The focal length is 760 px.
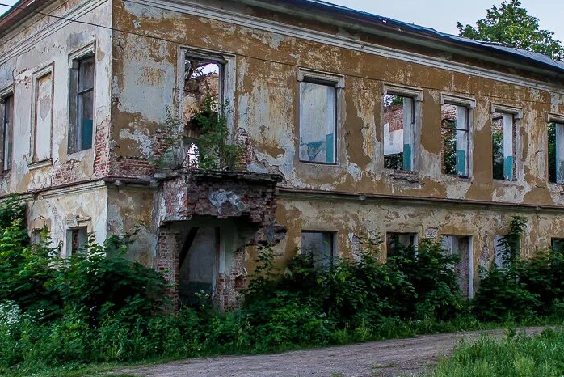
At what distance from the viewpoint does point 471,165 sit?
19.1 meters

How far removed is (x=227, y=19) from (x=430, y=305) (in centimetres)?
745

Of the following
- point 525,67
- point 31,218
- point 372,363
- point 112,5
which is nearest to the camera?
point 372,363

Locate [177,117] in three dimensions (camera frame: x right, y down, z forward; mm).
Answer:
(-1953, -1321, 14193)

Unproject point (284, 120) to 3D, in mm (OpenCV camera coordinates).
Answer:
(59, -1392, 15648)

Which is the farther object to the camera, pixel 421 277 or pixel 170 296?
pixel 421 277

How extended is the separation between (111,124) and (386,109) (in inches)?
638

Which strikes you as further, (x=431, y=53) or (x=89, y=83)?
(x=431, y=53)

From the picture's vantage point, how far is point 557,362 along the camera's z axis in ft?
25.6

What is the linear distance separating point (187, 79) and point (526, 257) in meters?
9.98

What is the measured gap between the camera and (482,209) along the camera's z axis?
19199mm

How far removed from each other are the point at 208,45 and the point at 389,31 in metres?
4.85

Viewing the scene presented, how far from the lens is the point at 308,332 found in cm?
1365

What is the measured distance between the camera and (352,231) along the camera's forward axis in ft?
54.6

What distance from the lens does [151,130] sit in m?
13.9

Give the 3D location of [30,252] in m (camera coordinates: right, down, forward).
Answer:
(-4.59, 1.17, 13.99)

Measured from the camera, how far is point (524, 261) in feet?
64.2

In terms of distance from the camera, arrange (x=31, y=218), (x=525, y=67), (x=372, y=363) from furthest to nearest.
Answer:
(x=525, y=67) → (x=31, y=218) → (x=372, y=363)

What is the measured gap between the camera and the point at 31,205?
640 inches

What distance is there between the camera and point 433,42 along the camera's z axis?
1829cm

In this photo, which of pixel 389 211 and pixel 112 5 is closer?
pixel 112 5

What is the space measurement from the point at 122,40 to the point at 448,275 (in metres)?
8.95

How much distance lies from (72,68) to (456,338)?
9033 mm
